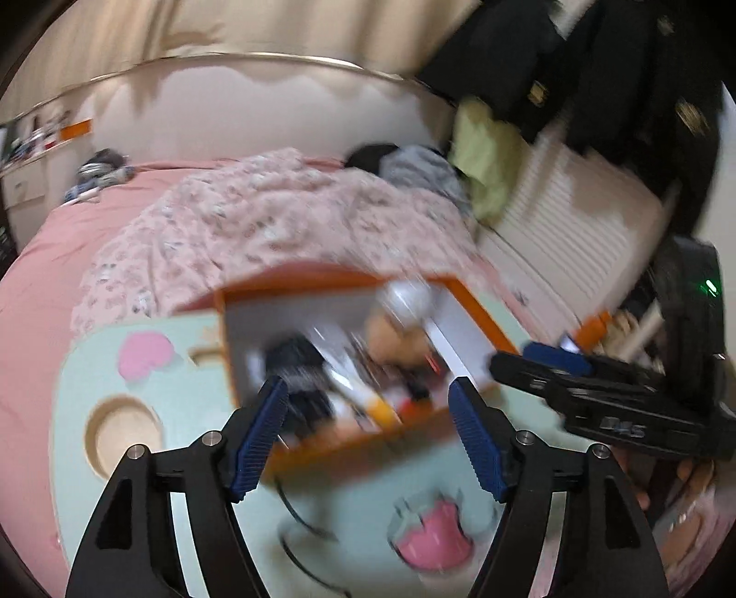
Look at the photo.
closer to camera: the orange box at pixel 479,318 or the spot at pixel 323,135?
The orange box at pixel 479,318

The spot at pixel 436,202 vs the spot at pixel 457,272: is the first one nearer the camera? Yes or no?
No

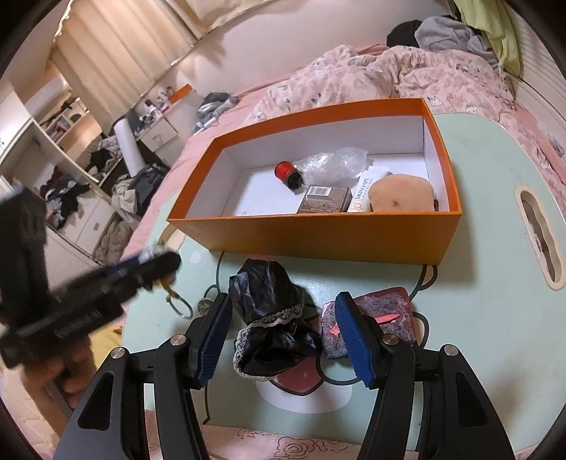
closer to camera: the tan puff at pixel 403,193 or the pink floral quilt at pixel 389,74?
The tan puff

The patterned red pouch at pixel 391,305 vs the box at pixel 318,233: is the first one nearer the camera? Yes or no?
Yes

